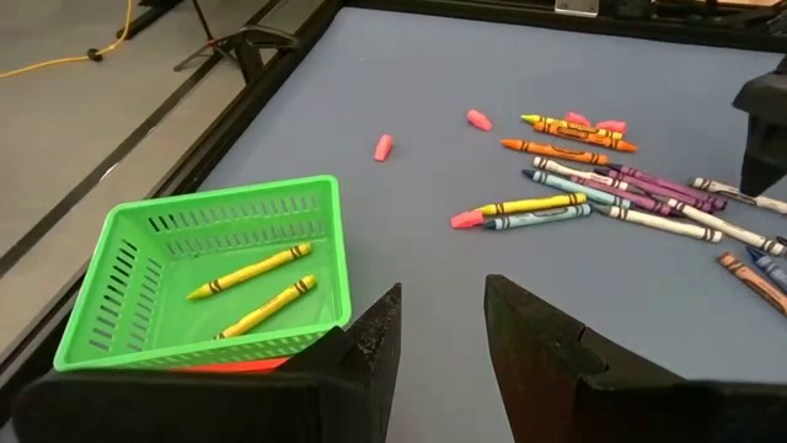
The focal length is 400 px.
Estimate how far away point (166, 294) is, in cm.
28.3
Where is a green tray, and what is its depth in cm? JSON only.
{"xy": [210, 266], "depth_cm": 29.6}
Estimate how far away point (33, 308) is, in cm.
121.5
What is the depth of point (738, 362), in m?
0.243
